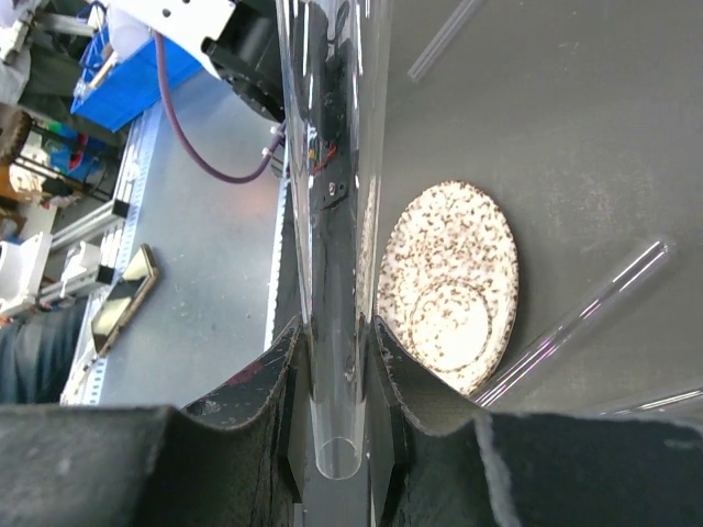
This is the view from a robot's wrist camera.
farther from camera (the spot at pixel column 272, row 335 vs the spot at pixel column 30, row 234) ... The spot at pixel column 30, row 234
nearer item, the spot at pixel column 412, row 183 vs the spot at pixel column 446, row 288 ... The spot at pixel column 446, row 288
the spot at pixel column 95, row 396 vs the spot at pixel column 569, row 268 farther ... The spot at pixel column 95, row 396
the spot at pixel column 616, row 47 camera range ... 12 inches
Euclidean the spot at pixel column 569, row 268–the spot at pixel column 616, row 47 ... 7 inches
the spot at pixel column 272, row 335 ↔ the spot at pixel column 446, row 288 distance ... 7 inches
